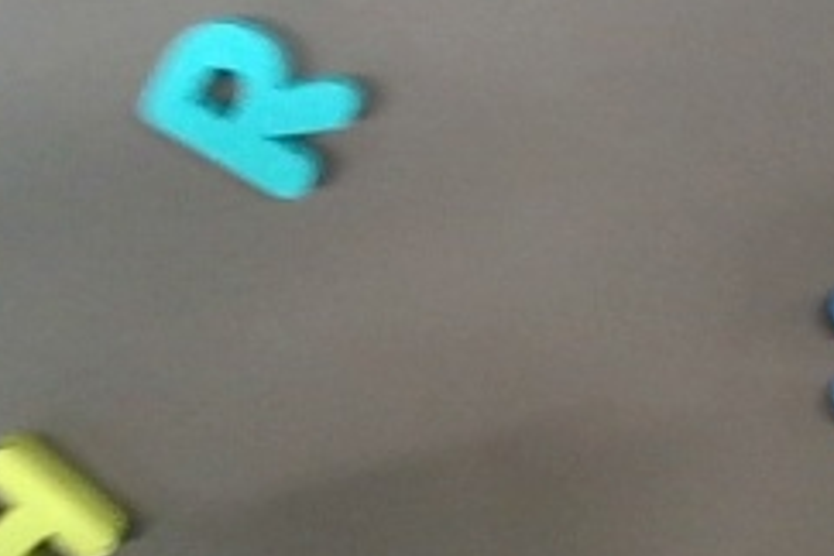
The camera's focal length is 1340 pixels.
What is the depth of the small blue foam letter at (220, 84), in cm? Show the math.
Actual size: about 3.0 cm
Endpoints: (167, 53), (306, 134)
Apparent size = sqrt((306 - 167)^2 + (134 - 53)^2) = 161 px
Depth = focal length * actual size / apparent size = 1340 * 3.0 / 161 = 25.0 cm
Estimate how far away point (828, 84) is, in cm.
25.8
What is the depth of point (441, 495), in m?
0.280
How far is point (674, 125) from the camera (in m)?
0.259
